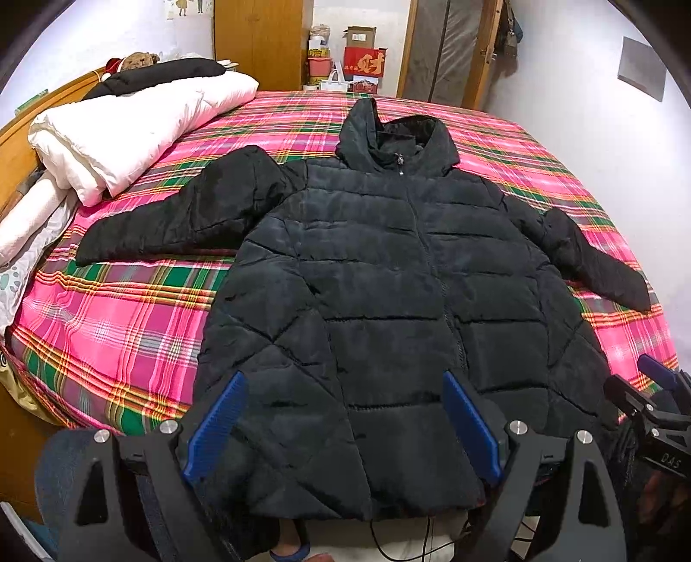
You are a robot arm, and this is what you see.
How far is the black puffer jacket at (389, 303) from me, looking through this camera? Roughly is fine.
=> around 0.26m
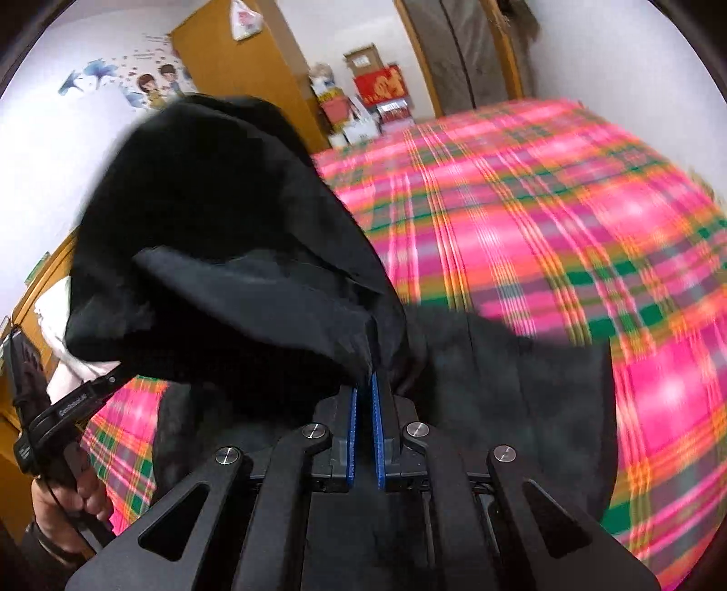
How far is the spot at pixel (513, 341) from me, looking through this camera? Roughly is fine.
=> around 0.22m
